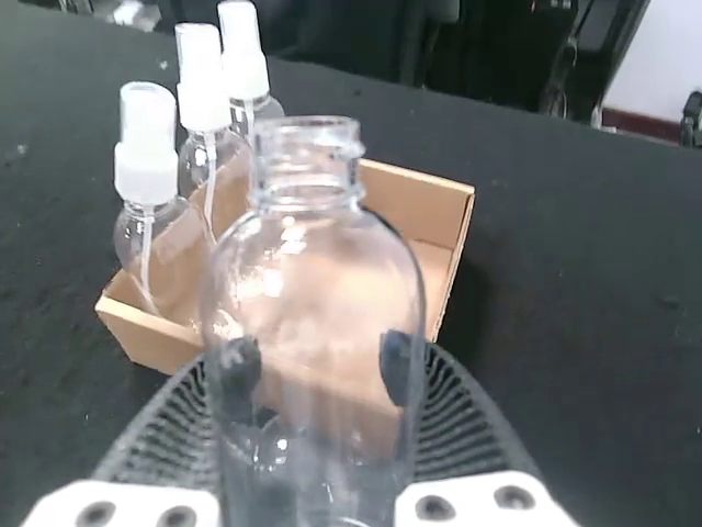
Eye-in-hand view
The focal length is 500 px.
<question>Find the depth of the point at [661, 270].
A. 25.5 inches
B. 11.9 inches</question>
<answer>B</answer>
<question>Which object, the point at [65, 208] or the point at [206, 96], has more distance to the camera?
A. the point at [65, 208]
B. the point at [206, 96]</question>
<answer>A</answer>
<question>Is the point at [69, 400] in front of the point at [105, 107], as seen from the camera?
A. Yes
B. No</question>
<answer>A</answer>
<question>Find the depth of the point at [33, 320].
A. 18.5 inches
B. 10.9 inches</question>
<answer>B</answer>
<question>Distance of the point at [562, 189] from camera < 8 inches?
A. No
B. Yes</question>
<answer>A</answer>
